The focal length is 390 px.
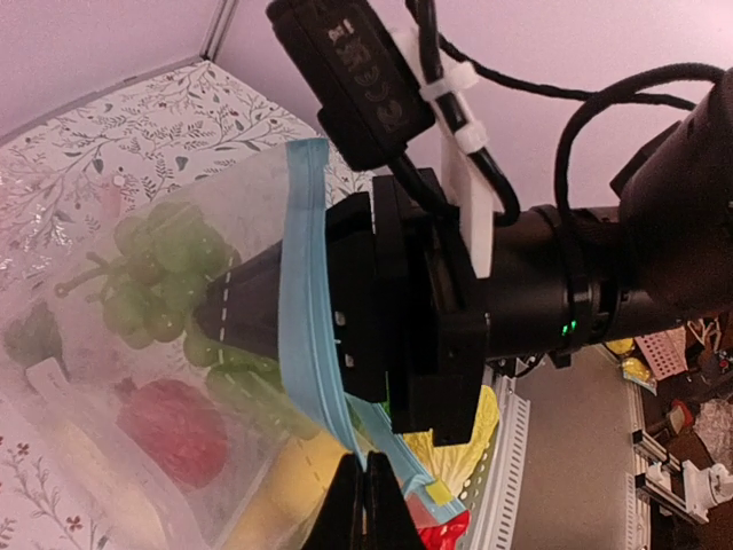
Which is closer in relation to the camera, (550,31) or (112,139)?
(112,139)

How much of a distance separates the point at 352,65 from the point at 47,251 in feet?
1.345

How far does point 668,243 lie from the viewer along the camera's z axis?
82mm

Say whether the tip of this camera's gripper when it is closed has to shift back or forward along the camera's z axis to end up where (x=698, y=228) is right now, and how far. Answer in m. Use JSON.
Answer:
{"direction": "back", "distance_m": 0.024}

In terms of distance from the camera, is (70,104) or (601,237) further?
(70,104)

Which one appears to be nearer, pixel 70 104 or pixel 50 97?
pixel 50 97

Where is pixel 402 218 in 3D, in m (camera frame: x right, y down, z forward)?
(0.013, -0.017, 0.129)

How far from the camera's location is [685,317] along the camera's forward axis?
9.4 centimetres

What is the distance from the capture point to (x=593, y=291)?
0.116 metres

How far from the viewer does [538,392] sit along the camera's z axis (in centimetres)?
59.1

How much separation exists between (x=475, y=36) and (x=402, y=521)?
686 millimetres

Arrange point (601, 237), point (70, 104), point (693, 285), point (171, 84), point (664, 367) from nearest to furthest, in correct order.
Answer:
point (693, 285)
point (601, 237)
point (70, 104)
point (171, 84)
point (664, 367)

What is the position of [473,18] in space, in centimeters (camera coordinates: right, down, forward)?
(18.4, -41.7, 54.1)

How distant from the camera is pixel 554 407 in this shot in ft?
1.933

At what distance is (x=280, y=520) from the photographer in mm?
247

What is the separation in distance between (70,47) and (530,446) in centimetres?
89.1

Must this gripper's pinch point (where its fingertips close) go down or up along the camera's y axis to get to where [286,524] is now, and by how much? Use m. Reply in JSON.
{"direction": "down", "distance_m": 0.137}

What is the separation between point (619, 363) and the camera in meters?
0.799

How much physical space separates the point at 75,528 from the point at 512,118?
0.806 m

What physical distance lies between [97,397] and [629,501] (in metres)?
0.873

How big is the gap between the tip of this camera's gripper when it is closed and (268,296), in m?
0.071

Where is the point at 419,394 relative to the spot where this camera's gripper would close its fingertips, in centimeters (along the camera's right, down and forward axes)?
(1.6, -1.6, 1.4)

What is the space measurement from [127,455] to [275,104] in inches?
25.17

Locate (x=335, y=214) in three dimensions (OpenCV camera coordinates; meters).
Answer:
(-0.010, -0.020, 0.143)

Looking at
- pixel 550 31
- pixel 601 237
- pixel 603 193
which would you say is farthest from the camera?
pixel 603 193

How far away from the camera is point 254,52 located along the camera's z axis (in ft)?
2.290

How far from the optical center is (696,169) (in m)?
0.066
